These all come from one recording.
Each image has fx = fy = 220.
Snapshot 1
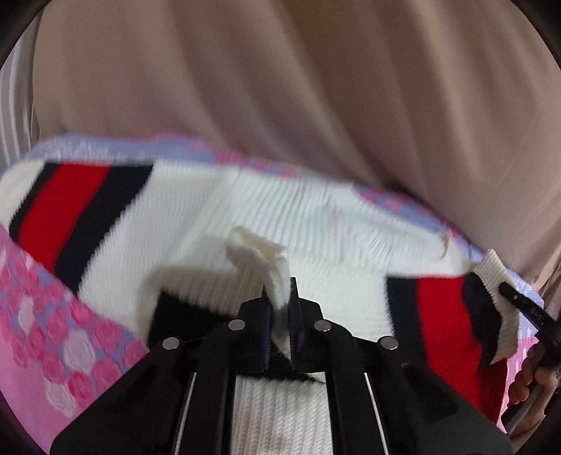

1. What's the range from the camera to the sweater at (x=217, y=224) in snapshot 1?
About 17.5 centimetres.
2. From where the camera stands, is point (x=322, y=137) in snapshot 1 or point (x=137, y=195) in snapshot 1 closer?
Point (x=137, y=195) in snapshot 1.
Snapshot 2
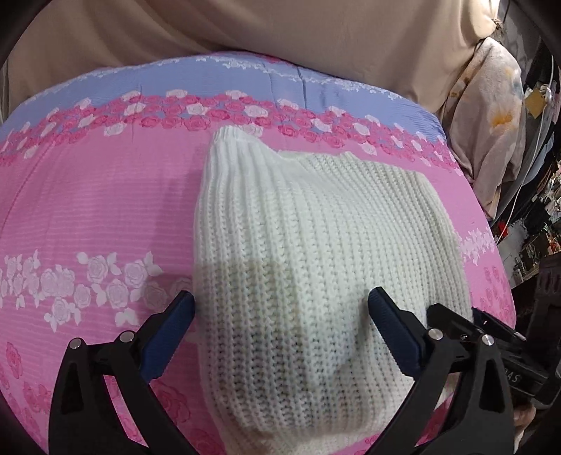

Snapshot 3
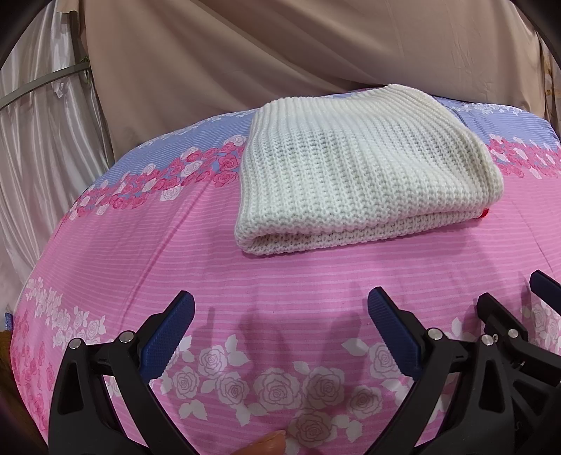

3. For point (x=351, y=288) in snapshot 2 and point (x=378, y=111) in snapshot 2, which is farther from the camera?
Point (x=378, y=111) in snapshot 2.
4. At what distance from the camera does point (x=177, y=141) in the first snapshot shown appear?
About 27.5 centimetres.
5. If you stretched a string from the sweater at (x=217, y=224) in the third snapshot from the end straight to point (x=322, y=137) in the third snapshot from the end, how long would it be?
About 18.5 centimetres.
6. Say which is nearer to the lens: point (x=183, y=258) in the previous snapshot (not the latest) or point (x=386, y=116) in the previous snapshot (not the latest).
Point (x=183, y=258) in the previous snapshot (not the latest).
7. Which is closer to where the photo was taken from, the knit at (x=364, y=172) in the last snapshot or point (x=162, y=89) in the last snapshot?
The knit at (x=364, y=172) in the last snapshot.
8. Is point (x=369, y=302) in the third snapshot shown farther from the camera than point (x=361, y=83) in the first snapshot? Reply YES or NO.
NO.
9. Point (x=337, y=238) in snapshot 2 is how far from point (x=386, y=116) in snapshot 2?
About 45.6 centimetres.
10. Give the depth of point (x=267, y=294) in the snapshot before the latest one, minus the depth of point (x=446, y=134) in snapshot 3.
-2.0 centimetres.
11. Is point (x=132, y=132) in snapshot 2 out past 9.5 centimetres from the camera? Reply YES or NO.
YES.
